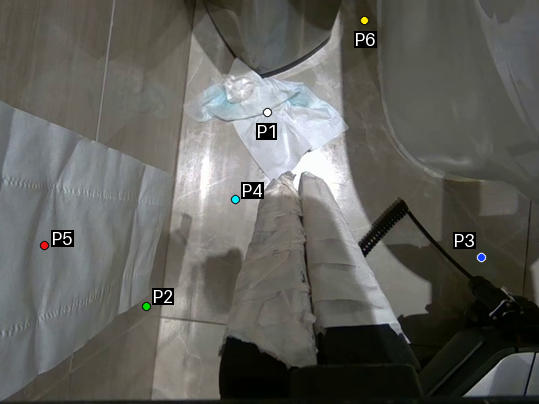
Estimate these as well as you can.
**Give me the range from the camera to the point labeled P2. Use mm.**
555

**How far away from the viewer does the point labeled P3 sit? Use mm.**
635

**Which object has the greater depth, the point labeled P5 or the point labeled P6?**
point labeled P6

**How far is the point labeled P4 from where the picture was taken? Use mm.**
630

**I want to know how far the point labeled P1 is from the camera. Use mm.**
635

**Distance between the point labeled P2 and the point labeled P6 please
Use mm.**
620

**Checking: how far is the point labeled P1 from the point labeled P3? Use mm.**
448

